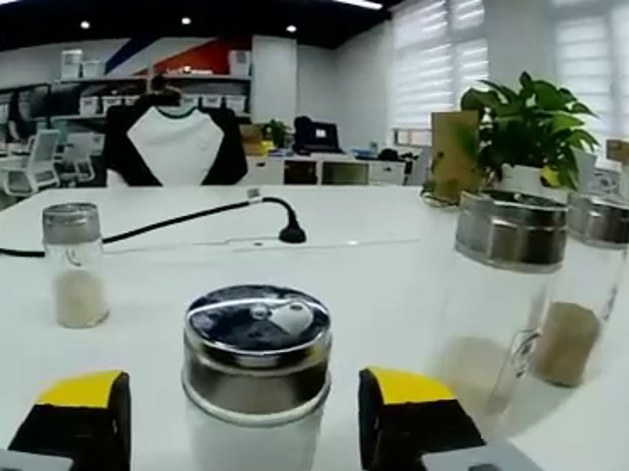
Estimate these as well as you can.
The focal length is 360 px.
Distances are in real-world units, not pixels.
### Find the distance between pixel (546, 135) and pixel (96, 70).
205.4 inches

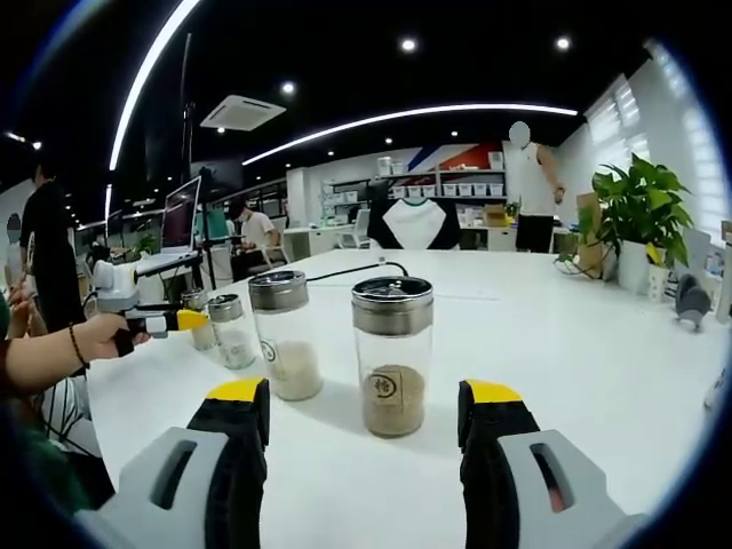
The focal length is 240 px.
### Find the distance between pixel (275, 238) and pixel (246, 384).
100.8 inches

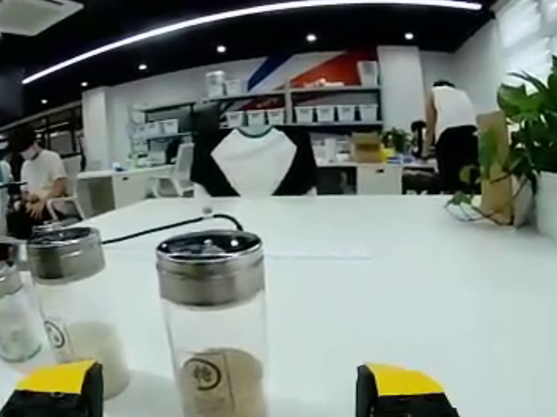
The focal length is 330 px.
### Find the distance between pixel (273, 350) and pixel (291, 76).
209.1 inches

